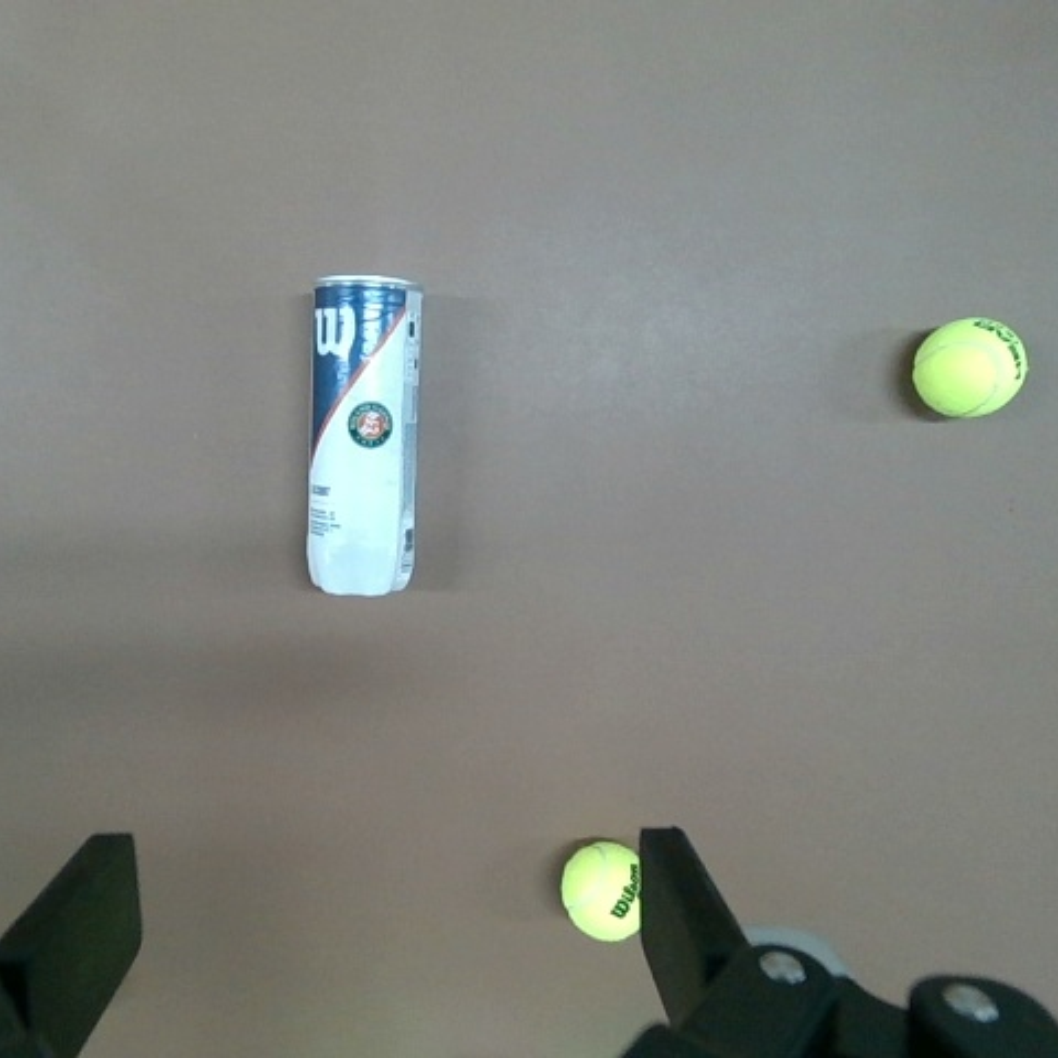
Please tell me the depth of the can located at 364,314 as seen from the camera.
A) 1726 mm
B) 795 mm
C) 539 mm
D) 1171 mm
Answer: C)
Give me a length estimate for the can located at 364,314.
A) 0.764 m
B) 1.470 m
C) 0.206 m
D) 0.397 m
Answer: C)
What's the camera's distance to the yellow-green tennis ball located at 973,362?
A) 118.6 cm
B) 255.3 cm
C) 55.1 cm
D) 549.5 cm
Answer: C)
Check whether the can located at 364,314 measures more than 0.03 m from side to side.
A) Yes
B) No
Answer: A)
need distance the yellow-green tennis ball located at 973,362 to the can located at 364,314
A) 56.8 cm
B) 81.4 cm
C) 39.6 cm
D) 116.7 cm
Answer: C)
